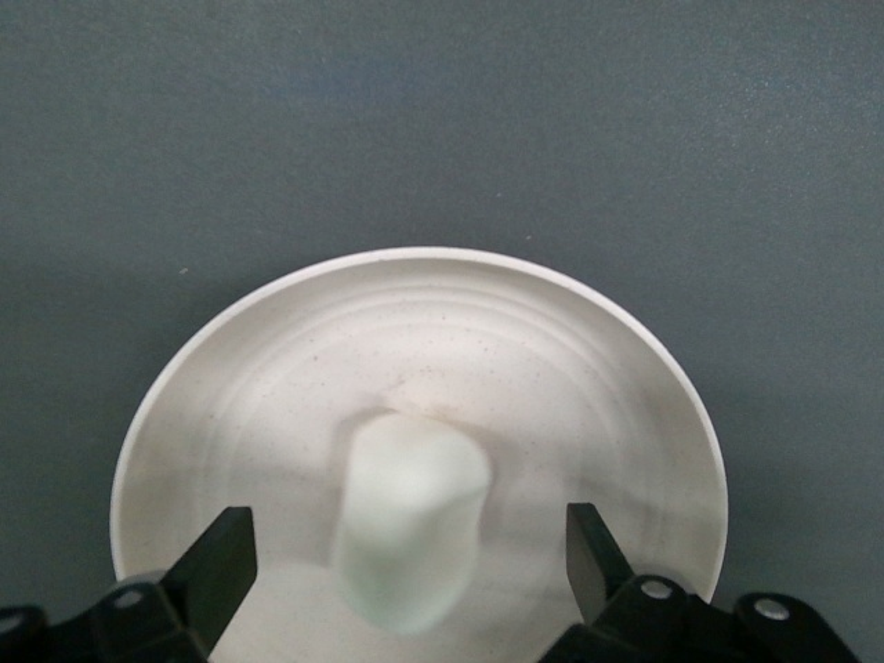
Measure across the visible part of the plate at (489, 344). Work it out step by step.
Physical size ≈ 18.6 cm
Edges: (120, 455), (720, 455)
Apparent size = 720 - 120 = 600 px
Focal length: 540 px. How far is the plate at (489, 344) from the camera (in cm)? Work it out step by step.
Depth = focal length · physical size / apparent size = 540 · 18.6 / 600 = 16.7 cm
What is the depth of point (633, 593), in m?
0.105
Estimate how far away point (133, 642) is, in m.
0.093
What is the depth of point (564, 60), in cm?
16.3
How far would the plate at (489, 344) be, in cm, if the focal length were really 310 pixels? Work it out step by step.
Depth = focal length · physical size / apparent size = 310 · 18.6 / 600 = 9.6 cm
